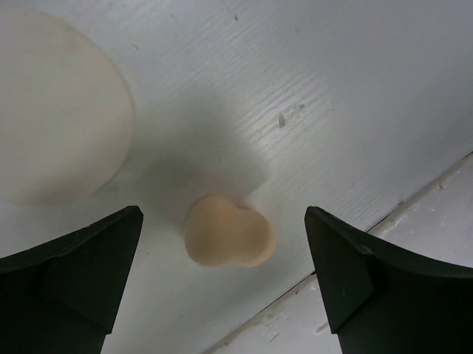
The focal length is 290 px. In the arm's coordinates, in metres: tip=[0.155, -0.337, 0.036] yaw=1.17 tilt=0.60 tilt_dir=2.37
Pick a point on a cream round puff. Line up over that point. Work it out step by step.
Cream round puff: pixel (52, 110)
Going straight down, the gripper lands at: (221, 202)
Error right in the picture ≈ -0.081 m
Error up in the picture ≈ 0.052 m
Picture right, in the arm's axes = (cos(yaw), sin(yaw)) = (cos(1.17), sin(1.17)) = (0.390, 0.921)
Picture up, in the arm's axes = (-sin(yaw), cos(yaw)) = (-0.921, 0.390)
Move = error right × picture right + error up × picture up = -0.081 × (0.390, 0.921) + 0.052 × (-0.921, 0.390) = (-0.079, -0.054) m
Target = tip + move = (0.155, -0.337) + (-0.079, -0.054) = (0.076, -0.391) m
Length of the move = √((-0.079)² + (-0.054)²) = 0.096 m
Lined up to begin with (within 0.02 m)? 0.096 ≥ 0.02, so no
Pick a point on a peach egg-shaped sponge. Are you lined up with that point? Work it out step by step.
Peach egg-shaped sponge: pixel (227, 233)
Going straight down, the gripper lands at: (221, 202)
Error right in the picture ≈ 0.001 m
Error up in the picture ≈ -0.016 m
Picture right, in the arm's axes = (cos(yaw), sin(yaw)) = (cos(1.17), sin(1.17)) = (0.390, 0.921)
Picture up, in the arm's axes = (-sin(yaw), cos(yaw)) = (-0.921, 0.390)
Move = error right × picture right + error up × picture up = 0.001 × (0.390, 0.921) + (-0.016) × (-0.921, 0.390) = (0.015, -0.005) m
Target = tip + move = (0.155, -0.337) + (0.015, -0.005) = (0.170, -0.342) m
Length of the move = √(0.015² + (-0.005)²) = 0.016 m
Lined up (within 0.02 m)? 0.016 < 0.02, so yes
